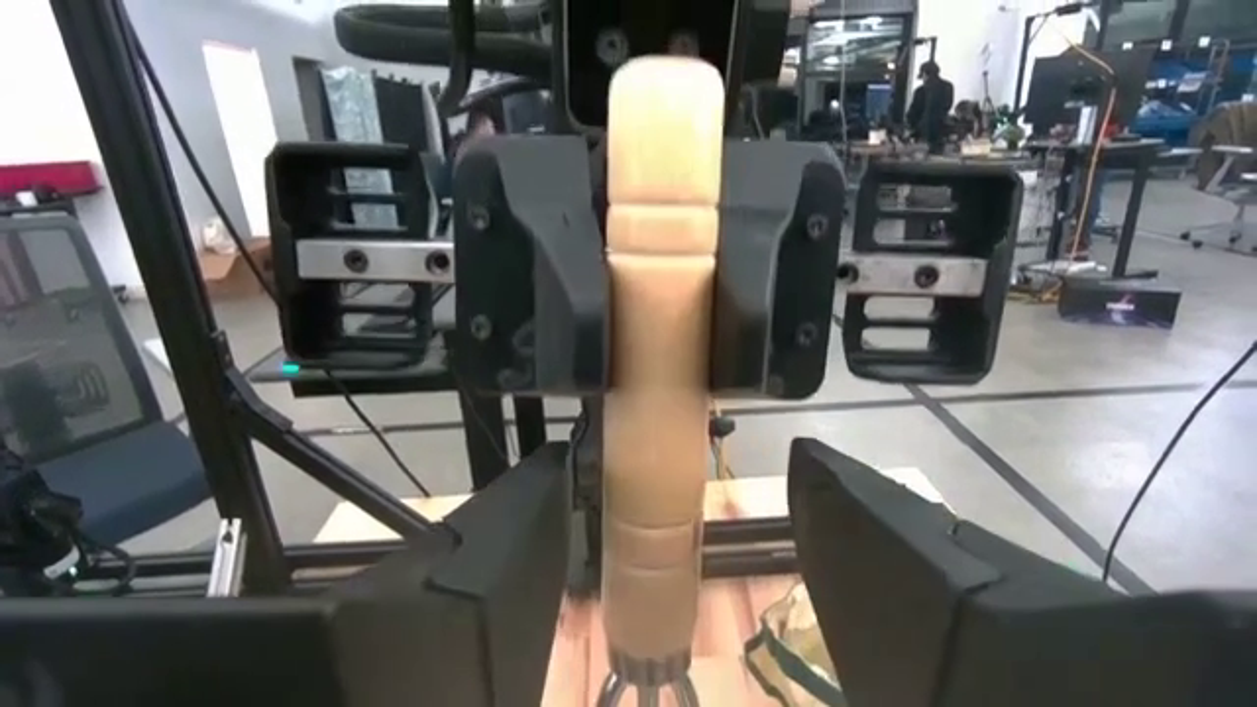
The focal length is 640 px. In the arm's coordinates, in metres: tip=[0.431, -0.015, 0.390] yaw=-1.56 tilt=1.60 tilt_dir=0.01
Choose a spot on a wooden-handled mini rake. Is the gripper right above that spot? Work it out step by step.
Wooden-handled mini rake: at (658, 295)
Spot straight below the gripper: (684, 465)
Offset right in the image ≈ -0.004 m
Offset up in the image ≈ -0.007 m (as if seen from straight overhead; perspective puts the point's pixel above the landing spot)
Image right, in the arm's axes = (cos(yaw), sin(yaw)) = (cos(-1.56), sin(-1.56)) = (0.011, -1.000)
Image up, in the arm's axes = (-sin(yaw), cos(yaw)) = (1.000, 0.011)
Move = offset right × image right + offset up × image up = -0.004 × (0.011, -1.000) + (-0.007) × (1.000, 0.011) = (-0.007, 0.004) m
Target = tip + move = (0.431, -0.015) + (-0.007, 0.004) = (0.424, -0.011) m
Length of the move = √((-0.007)² + 0.004²) = 0.008 m
Lined up (within 0.02 m)? 0.008 < 0.02, so yes
